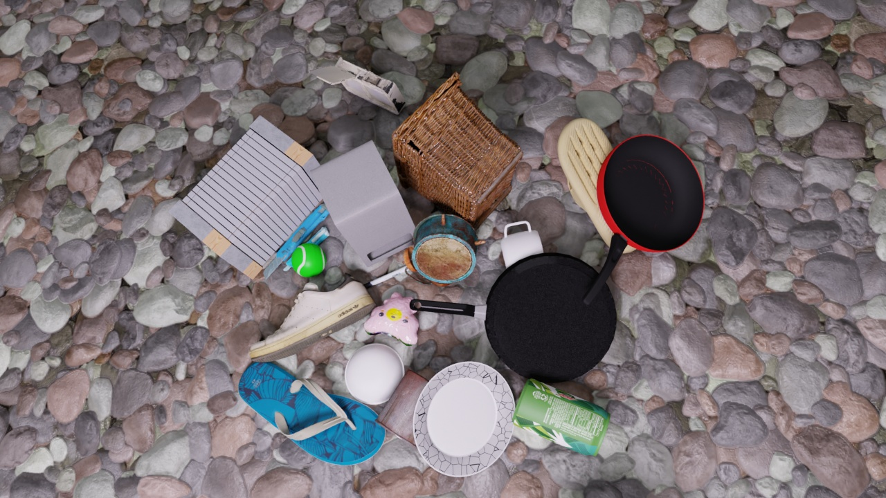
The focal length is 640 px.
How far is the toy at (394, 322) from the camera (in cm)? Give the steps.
Opposite edges: (364, 323), (419, 323)
True size parallel to the image plane ≈ 10.0 cm
Apparent size = 419 - 364 = 55 px
Distance from the camera = focal length · true size / apparent size = 640 · 10.0 / 55 = 116.4 cm
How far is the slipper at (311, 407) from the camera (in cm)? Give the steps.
Opposite edges: (239, 381), (380, 448)
True size parallel to the image plane ≈ 27.6 cm
Apparent size = √((380 - 239)² + (448 - 381)²) = 156 px
Distance from the camera = focal length · true size / apparent size = 640 · 27.6 / 156 = 113.2 cm
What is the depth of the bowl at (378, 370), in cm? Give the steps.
Opposite edges: (374, 343), (374, 405)
True size parallel to the image plane ≈ 11.2 cm
Apparent size = 405 - 343 = 62 px
Distance from the camera = focal length · true size / apparent size = 640 · 11.2 / 62 = 115.6 cm
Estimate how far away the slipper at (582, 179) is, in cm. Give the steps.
Opposite edges: (599, 127), (601, 237)
True size parallel to the image plane ≈ 20.3 cm
Apparent size = √((601 - 599)² + (237 - 127)²) = 110 px
Distance from the camera = focal length · true size / apparent size = 640 · 20.3 / 110 = 118.1 cm
